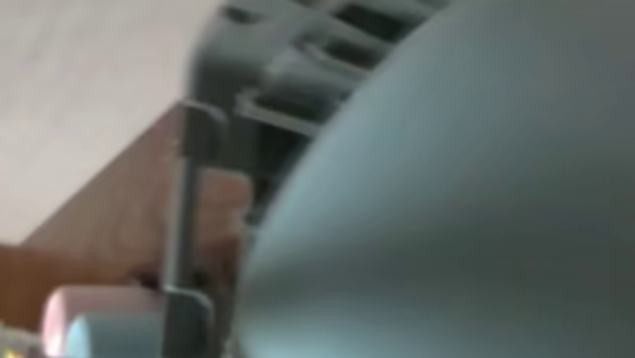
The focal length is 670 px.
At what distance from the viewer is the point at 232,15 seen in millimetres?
318

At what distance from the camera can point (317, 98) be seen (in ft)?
1.193

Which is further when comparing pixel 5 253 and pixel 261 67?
pixel 5 253

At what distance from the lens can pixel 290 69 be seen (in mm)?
352

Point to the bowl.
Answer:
(520, 251)

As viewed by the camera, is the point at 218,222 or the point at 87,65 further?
the point at 87,65

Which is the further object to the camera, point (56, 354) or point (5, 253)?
point (5, 253)

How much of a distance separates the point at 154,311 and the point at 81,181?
390 millimetres

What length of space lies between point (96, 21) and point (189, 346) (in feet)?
1.026

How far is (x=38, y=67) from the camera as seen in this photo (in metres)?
0.583

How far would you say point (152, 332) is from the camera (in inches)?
18.77

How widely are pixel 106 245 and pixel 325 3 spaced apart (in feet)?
1.696

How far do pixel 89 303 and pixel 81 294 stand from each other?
11 mm

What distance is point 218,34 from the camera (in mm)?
329

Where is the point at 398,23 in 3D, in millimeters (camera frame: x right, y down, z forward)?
(38, -74, 321)

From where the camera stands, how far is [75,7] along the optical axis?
49.3 cm

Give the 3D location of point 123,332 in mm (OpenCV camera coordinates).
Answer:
(-137, 107, 465)

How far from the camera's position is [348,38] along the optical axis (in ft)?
1.087
